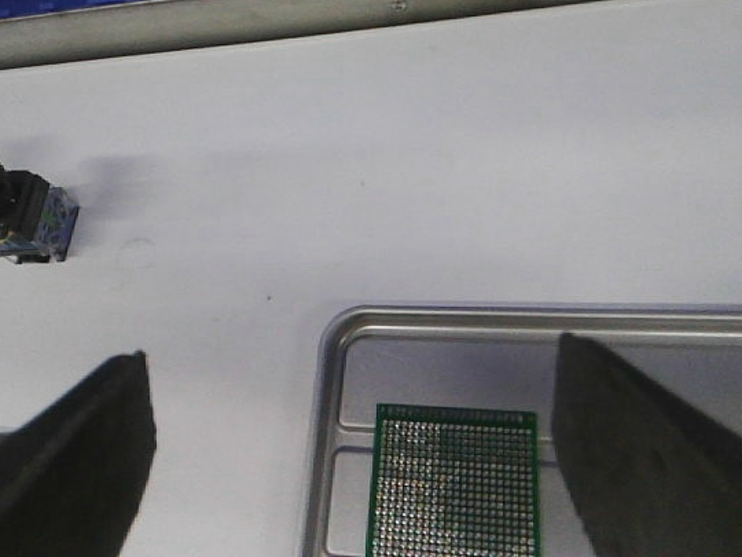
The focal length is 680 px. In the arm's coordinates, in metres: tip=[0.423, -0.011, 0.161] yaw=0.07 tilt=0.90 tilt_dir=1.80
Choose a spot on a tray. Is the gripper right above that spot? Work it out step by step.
Tray: at (473, 358)
Where the gripper would land: (440, 508)
Gap right in the image ≈ 0.018 m
Gap up in the image ≈ 0.053 m
Image right, in the arm's axes = (cos(yaw), sin(yaw)) = (cos(0.07), sin(0.07)) = (0.998, 0.070)
Image up, in the arm's axes = (-sin(yaw), cos(yaw)) = (-0.070, 0.998)
Move = gap right × image right + gap up × image up = 0.018 × (0.998, 0.070) + 0.053 × (-0.070, 0.998) = (0.014, 0.054) m
Target = tip + move = (0.423, -0.011) + (0.014, 0.054) = (0.437, 0.043) m
Length of the move = √(0.014² + 0.054²) = 0.056 m
Lined up (within 0.02 m)? 0.056 ≥ 0.02, so no
